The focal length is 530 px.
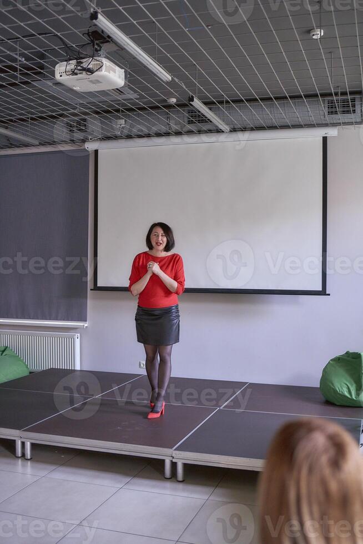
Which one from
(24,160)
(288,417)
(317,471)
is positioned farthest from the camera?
(24,160)

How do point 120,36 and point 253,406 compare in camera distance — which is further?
point 253,406

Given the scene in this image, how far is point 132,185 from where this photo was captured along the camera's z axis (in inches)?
228

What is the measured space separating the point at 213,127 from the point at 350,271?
1.97 m

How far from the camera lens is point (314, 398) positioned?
4.61 meters

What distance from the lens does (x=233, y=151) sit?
5391 mm

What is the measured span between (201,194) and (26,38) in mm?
2369

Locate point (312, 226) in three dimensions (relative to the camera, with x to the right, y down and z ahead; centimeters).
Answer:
(127, -44, 512)

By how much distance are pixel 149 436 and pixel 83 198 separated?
129 inches

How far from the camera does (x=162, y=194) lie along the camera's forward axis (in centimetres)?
567

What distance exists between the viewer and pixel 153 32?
3711 mm

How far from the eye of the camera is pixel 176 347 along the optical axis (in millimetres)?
5727

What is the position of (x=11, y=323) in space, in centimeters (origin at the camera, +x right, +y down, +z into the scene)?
(-203, 62, 635)

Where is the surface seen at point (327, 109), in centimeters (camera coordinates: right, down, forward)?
(133, -148, 482)

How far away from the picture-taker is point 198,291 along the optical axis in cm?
550

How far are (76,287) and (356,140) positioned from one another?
11.1 ft

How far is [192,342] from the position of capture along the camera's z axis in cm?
566

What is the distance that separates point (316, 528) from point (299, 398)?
400 centimetres

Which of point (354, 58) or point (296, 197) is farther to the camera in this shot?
point (296, 197)

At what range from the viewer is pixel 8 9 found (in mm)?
3244

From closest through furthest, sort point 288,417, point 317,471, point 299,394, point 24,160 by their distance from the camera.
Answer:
point 317,471 → point 288,417 → point 299,394 → point 24,160

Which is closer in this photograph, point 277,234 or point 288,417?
point 288,417

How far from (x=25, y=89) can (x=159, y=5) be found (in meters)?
1.61
